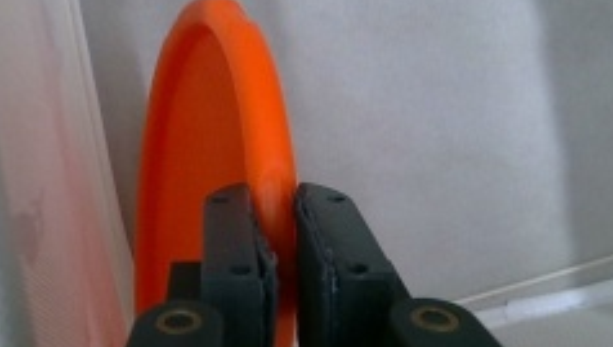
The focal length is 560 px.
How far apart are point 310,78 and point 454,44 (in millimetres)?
68

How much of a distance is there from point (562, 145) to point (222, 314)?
24.6 cm

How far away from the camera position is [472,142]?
27.4cm

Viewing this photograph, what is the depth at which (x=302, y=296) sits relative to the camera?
9.5 cm

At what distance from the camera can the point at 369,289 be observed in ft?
0.27

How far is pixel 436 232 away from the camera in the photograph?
27.4cm

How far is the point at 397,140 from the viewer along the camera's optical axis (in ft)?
0.87

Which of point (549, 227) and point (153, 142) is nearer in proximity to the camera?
point (153, 142)

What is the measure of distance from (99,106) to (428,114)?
5.88 inches

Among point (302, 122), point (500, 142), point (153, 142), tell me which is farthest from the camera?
point (500, 142)

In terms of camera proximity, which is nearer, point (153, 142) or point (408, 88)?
point (153, 142)

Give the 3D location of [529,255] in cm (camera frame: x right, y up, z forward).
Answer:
(10.6, -4.0, 28.5)

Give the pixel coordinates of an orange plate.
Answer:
[199,140]

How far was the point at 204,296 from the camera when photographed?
0.259 feet

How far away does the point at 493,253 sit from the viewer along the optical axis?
281 mm

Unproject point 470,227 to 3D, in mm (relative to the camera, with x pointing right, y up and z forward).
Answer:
(76, -26, 277)

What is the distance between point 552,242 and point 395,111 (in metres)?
0.10

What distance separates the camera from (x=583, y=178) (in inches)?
11.33
